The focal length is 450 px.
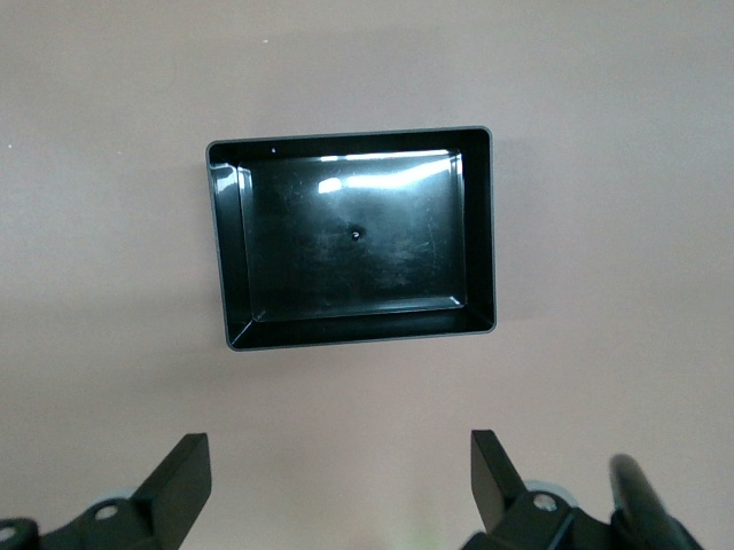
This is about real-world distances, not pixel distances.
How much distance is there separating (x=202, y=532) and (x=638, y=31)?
0.935 m

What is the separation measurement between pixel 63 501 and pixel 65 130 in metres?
0.532

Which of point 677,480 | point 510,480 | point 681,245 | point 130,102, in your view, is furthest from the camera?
point 677,480

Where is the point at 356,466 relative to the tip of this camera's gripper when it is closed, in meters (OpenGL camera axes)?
(-0.010, -0.223, -0.494)

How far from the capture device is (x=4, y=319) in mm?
606

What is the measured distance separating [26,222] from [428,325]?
0.552m

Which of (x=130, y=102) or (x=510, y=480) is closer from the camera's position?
(x=510, y=480)

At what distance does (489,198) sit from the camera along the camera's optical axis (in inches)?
20.96

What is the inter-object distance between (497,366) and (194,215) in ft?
1.549

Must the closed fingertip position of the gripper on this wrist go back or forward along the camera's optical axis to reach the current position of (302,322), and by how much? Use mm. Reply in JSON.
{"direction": "forward", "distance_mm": 446}

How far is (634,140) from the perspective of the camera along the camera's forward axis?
598 millimetres

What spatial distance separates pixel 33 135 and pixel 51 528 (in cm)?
56.5

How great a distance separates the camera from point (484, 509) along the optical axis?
0.423ft

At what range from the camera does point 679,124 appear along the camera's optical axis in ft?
1.956

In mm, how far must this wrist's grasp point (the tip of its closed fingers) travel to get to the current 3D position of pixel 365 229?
458

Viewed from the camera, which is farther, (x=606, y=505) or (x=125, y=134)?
(x=606, y=505)

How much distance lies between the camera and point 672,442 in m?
0.668

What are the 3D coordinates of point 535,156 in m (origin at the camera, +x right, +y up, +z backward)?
(0.223, 0.163, -0.598)

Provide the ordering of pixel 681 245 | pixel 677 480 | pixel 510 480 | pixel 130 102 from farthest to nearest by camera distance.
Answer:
pixel 677 480
pixel 681 245
pixel 130 102
pixel 510 480

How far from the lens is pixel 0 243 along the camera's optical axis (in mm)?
589

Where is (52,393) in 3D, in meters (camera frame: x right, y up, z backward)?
(-0.452, -0.166, -0.625)

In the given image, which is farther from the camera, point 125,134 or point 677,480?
point 677,480

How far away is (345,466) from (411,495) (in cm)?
11.0

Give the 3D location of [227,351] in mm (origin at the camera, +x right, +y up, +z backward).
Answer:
(-201, -105, -625)

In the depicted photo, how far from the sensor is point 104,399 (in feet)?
2.064

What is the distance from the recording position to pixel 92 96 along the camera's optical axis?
1.863ft

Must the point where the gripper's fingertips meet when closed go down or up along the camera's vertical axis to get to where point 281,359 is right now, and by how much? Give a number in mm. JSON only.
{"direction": "down", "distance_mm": 57}
